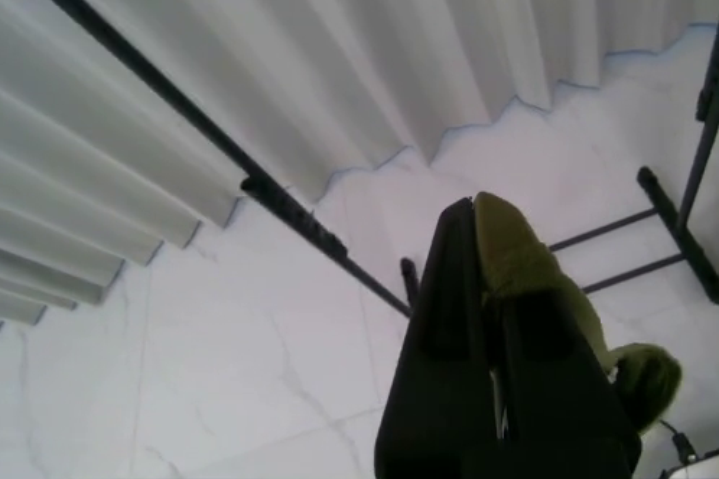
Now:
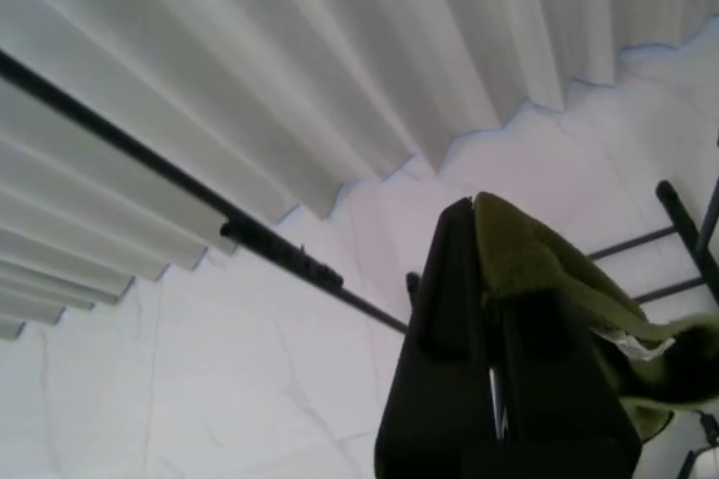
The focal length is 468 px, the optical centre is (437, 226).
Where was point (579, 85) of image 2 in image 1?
[566, 87]
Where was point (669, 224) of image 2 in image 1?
[650, 206]
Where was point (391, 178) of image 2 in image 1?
[384, 167]
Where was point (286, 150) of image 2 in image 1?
[284, 140]
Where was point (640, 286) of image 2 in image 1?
[626, 263]
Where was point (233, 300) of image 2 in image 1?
[225, 291]
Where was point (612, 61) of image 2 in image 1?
[597, 64]
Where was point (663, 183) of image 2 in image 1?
[643, 169]
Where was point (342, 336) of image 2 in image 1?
[338, 322]
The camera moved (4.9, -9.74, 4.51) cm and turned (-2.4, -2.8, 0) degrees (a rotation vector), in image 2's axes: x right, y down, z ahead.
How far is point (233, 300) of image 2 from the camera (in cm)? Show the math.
Match in image 1: (225, 291)
Lens distortion: small
Without the rotation = (225, 291) rotated by (2.4, 2.8, 0) degrees = (253, 270)
Shift in y = 270 - 300 = -30 px
Pixels from centre = 270 - 226 = 44 px
Depth = (focal length × move down - pixels from centre × move ahead) / shift = (468 × (-9.74) - 44 × 4.51) / (-30) = (-4558.32 - 198.44) / (-30) = -4756.76 / (-30) = 158.6 cm
